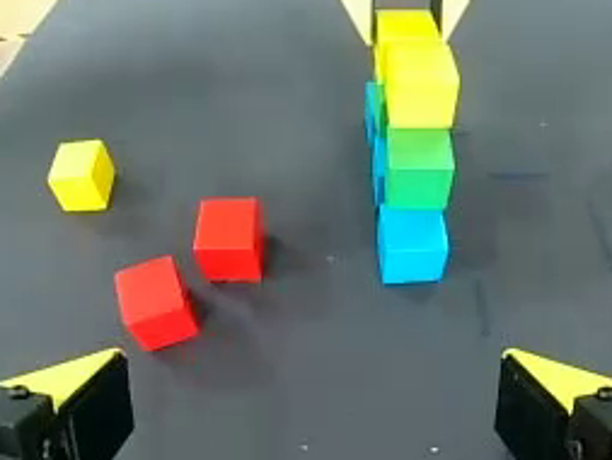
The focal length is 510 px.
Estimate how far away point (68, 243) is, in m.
0.275
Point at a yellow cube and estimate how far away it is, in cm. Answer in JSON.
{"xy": [83, 170], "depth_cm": 27.2}
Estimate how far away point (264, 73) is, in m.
0.376
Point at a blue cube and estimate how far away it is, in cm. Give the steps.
Pixel: (410, 233)
Endpoints: (378, 245), (448, 245)
Size in the image = 448 - 378 = 70 px
Physical size ~ 3.3 cm
Depth = focal length * physical size / size in the image = 510 * 3.3 / 70 = 24.0 cm
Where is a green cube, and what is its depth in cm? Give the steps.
Pixel: (422, 165)
Endpoints: (419, 129), (419, 209)
Size in the image = 209 - 129 = 80 px
Physical size ~ 3.8 cm
Depth = focal length * physical size / size in the image = 510 * 3.8 / 80 = 24.2 cm
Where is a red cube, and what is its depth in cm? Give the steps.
Pixel: (228, 238)
Endpoints: (228, 199), (228, 279)
Size in the image = 279 - 199 = 80 px
Physical size ~ 4.0 cm
Depth = focal length * physical size / size in the image = 510 * 4.0 / 80 = 25.5 cm
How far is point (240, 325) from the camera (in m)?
0.241
